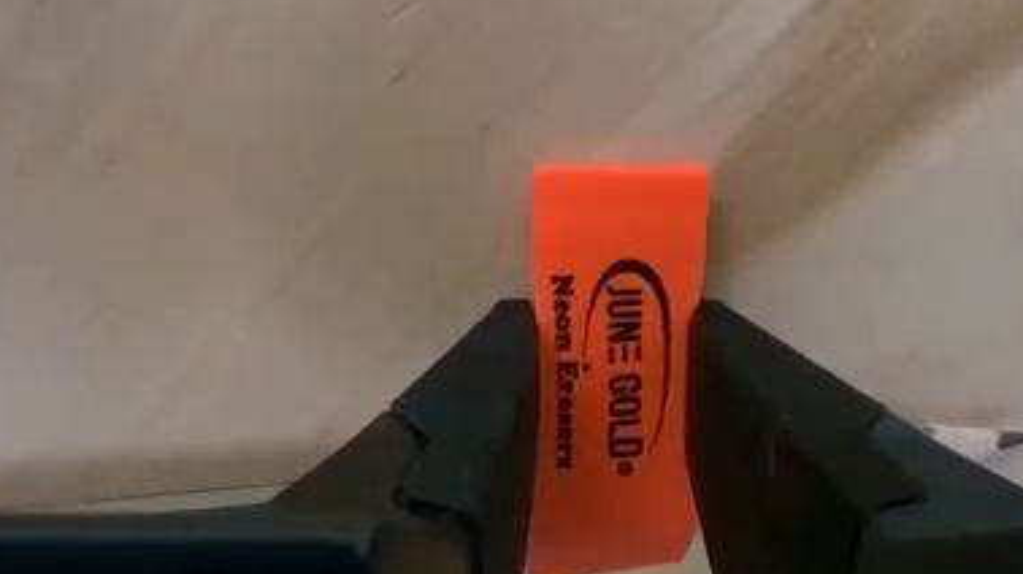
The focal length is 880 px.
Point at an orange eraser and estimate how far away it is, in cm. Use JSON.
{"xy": [621, 215], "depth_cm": 9.6}
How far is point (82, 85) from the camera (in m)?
0.09
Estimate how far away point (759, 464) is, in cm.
7.7
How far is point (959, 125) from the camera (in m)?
0.11
